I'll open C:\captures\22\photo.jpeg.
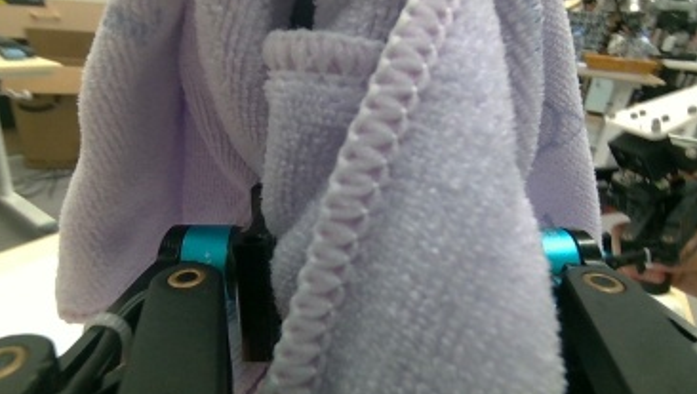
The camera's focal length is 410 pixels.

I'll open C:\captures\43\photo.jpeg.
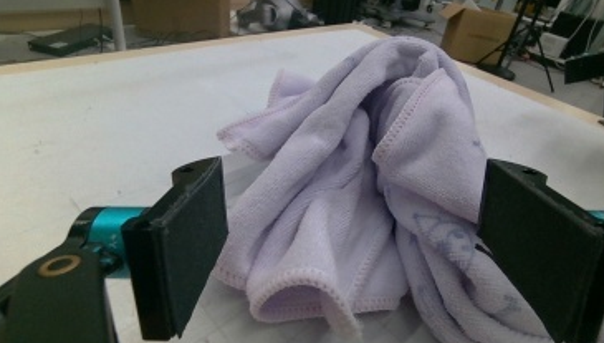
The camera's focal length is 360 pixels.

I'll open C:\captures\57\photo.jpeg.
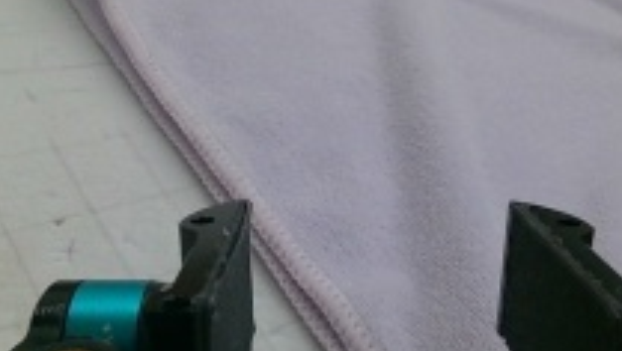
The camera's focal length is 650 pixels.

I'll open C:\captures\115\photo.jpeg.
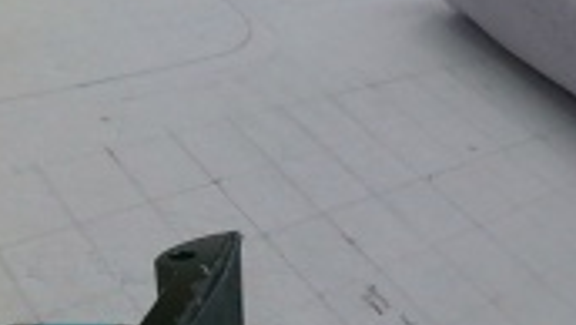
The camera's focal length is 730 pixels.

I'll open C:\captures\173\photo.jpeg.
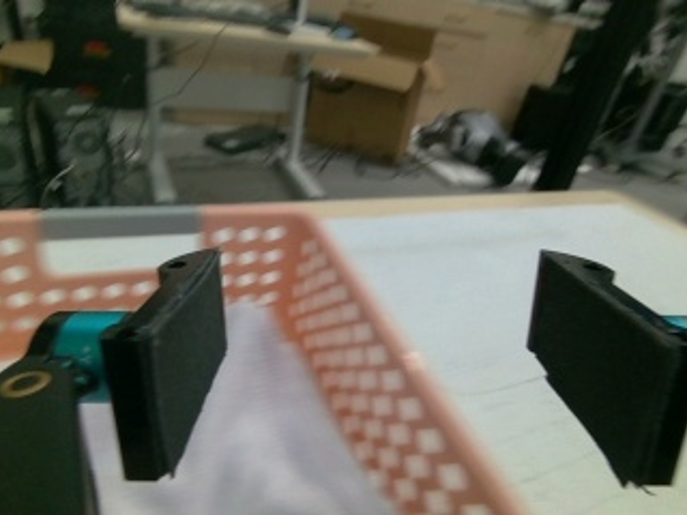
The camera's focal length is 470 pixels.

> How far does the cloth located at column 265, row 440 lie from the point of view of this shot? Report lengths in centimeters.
23.6cm
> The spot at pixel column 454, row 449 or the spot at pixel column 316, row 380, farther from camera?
The spot at pixel column 316, row 380
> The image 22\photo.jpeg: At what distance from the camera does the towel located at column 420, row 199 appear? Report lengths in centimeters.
6.1cm
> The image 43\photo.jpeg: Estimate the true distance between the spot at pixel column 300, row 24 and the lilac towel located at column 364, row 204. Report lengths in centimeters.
240.7cm
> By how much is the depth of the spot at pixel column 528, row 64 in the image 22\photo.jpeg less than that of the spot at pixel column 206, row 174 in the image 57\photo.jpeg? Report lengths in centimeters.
10.0cm
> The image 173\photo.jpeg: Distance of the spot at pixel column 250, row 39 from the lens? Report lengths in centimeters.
138.2cm
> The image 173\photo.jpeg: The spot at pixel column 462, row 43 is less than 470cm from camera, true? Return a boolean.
True
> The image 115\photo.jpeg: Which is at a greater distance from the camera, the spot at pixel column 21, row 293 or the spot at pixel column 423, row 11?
The spot at pixel column 423, row 11
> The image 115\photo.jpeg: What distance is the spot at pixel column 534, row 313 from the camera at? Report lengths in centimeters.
18.3cm
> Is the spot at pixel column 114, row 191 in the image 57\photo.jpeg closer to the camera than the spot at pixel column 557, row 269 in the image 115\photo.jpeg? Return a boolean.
True
